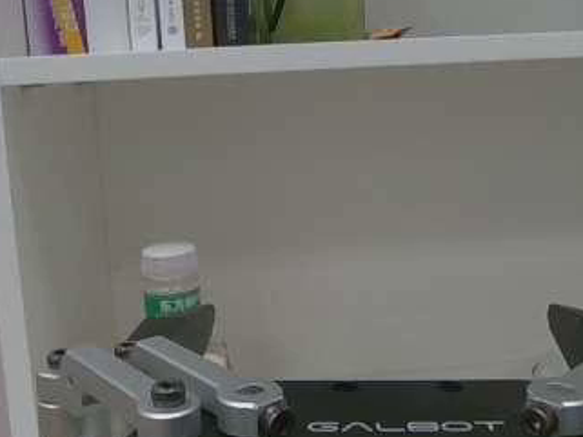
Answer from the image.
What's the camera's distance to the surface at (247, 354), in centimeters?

About 77.7 centimeters.

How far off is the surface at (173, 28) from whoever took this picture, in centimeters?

The depth is 52.2 centimeters.

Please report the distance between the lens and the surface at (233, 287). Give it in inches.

Approximately 30.0 inches.

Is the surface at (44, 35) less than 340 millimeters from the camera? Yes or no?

no

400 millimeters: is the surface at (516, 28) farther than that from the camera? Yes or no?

yes

